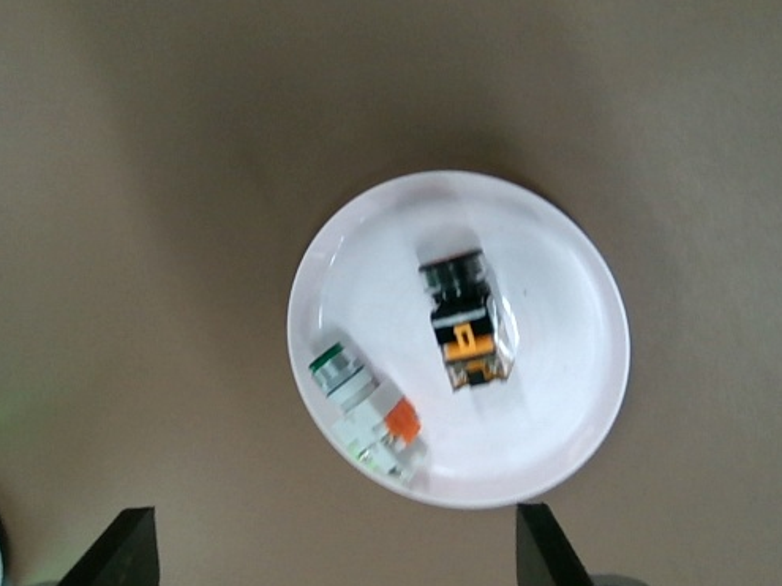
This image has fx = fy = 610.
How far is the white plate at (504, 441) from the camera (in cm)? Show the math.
True size: about 18.5 cm
Edges: (334, 216), (582, 464)
Size in pixels = sqrt((582 - 334)^2 + (464 - 216)^2) = 351 px
Depth = focal length * true size / size in pixels = 610 * 18.5 / 351 = 32.2 cm
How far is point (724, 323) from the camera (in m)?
0.29
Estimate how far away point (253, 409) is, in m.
0.40
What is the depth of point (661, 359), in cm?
30.8
